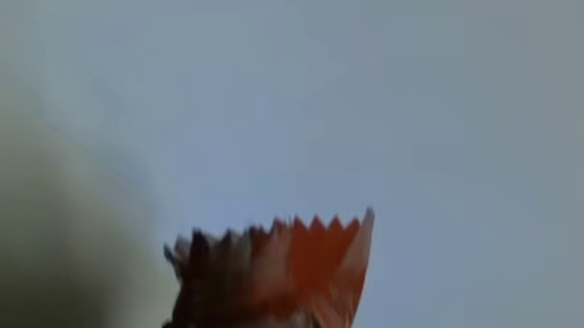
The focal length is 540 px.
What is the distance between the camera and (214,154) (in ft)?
0.614

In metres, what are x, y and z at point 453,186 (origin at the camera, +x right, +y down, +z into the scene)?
(0.055, 0.008, 0.189)

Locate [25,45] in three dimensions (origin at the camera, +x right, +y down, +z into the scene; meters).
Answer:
(-0.085, -0.038, 0.168)

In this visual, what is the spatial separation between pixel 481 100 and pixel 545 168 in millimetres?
34

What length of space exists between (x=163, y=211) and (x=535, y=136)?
0.426 ft

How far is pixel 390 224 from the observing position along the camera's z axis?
0.658 feet

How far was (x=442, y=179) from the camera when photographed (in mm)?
188

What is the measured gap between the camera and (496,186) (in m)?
0.188

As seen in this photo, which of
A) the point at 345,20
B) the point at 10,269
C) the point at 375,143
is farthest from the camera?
the point at 10,269

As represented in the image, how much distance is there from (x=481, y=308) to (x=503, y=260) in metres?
0.027

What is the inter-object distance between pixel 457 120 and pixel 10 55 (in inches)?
5.68

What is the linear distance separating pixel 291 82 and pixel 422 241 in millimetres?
79

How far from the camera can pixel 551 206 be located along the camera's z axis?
19.1 cm

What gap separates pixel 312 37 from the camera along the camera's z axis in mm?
164

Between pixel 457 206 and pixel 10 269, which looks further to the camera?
pixel 10 269

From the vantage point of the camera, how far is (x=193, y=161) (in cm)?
18.8

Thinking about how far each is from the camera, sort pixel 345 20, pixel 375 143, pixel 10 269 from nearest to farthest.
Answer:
pixel 345 20
pixel 375 143
pixel 10 269

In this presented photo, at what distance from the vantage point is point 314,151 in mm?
186

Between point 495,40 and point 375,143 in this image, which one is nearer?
point 495,40

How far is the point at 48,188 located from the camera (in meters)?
0.196

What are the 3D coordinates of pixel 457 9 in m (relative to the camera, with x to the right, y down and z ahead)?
(0.046, -0.043, 0.158)

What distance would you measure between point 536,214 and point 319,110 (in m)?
0.085

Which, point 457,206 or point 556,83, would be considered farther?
point 457,206
